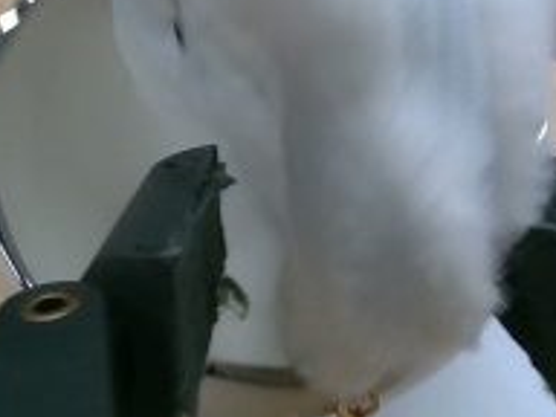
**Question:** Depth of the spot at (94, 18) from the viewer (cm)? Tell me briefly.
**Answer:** Looks like 16.1 centimeters.

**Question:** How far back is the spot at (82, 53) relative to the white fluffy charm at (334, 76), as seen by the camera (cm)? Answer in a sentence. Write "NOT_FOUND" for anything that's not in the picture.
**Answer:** It's 9.9 centimeters deeper.

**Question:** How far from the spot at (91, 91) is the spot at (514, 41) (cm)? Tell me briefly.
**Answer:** Estimated: 13.1 centimeters.

